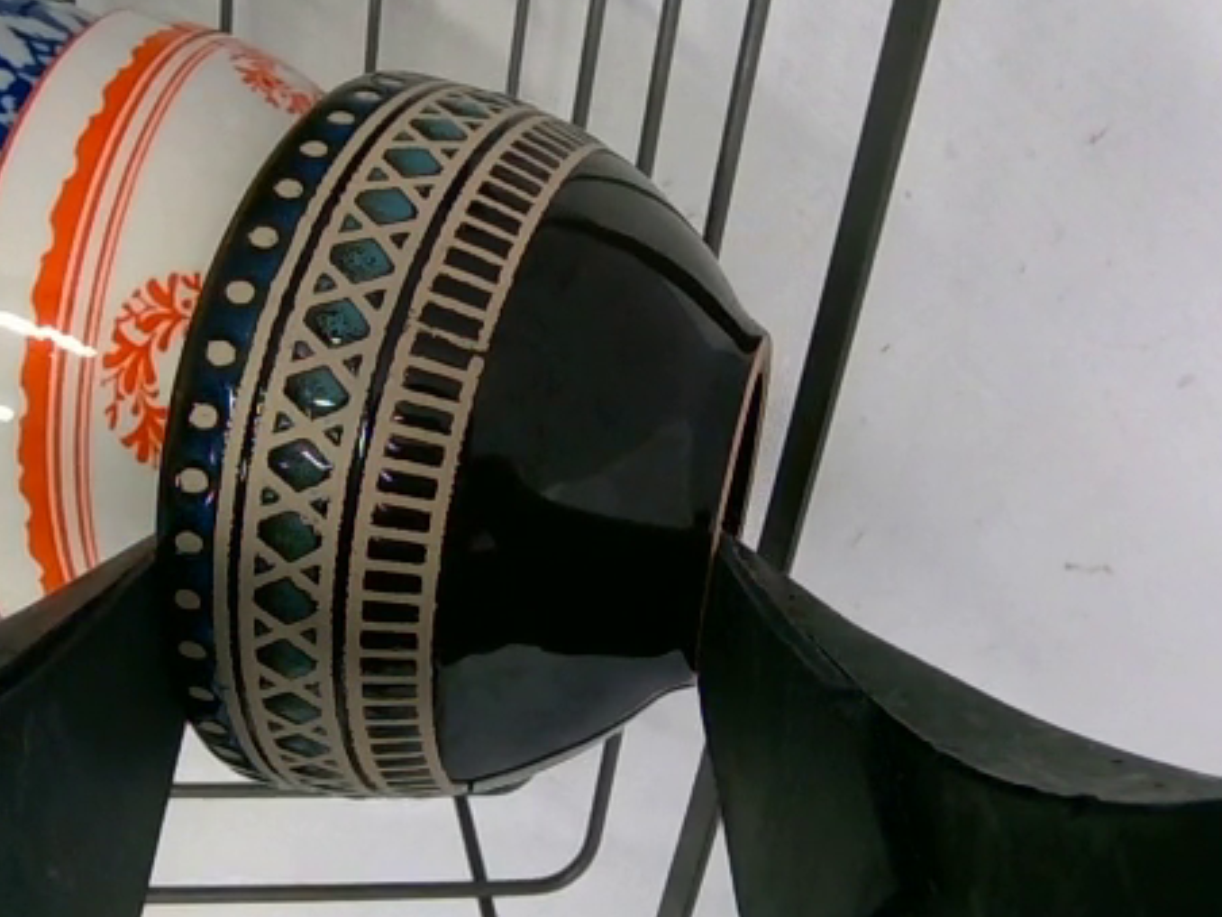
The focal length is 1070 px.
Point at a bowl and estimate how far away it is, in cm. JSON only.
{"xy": [466, 412], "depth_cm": 11.6}
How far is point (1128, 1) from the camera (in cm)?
26.1
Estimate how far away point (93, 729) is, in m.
0.109
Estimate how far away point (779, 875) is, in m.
0.103
